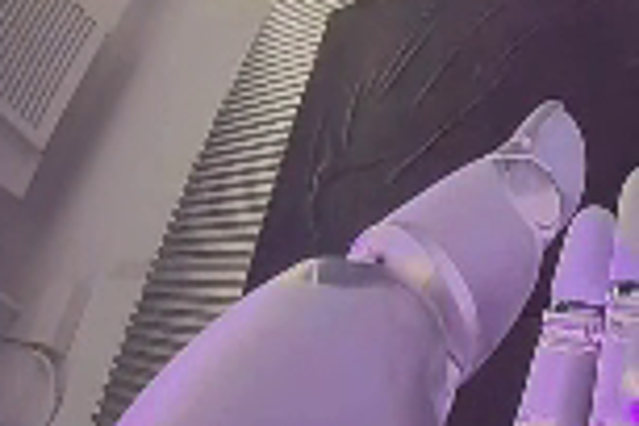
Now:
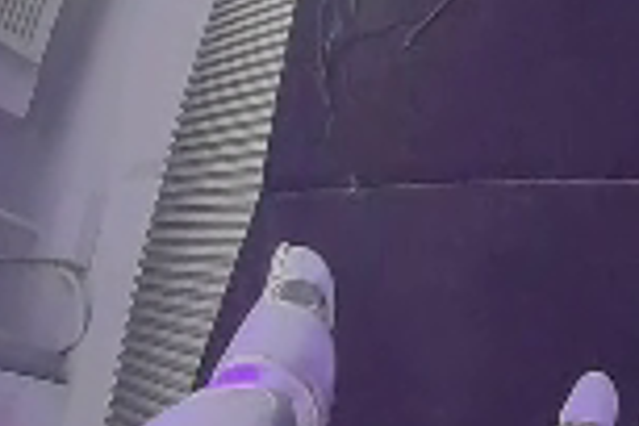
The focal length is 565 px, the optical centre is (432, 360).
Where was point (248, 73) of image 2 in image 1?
[239, 193]
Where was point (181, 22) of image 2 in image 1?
[181, 138]
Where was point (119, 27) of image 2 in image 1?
[121, 131]
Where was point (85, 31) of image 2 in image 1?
[89, 129]
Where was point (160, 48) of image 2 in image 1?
[159, 159]
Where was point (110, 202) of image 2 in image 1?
[94, 298]
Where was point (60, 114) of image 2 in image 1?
[56, 204]
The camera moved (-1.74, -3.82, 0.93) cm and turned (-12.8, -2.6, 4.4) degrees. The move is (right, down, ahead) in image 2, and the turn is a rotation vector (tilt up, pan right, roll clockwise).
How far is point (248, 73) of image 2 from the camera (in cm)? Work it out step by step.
Match in image 1: (239, 193)
Lens distortion: too large to triangulate
Depth by eye: about 122.2 cm
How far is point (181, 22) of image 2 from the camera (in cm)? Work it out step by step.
Match in image 1: (181, 138)
Lens distortion: too large to triangulate
Depth by eye: about 159.0 cm
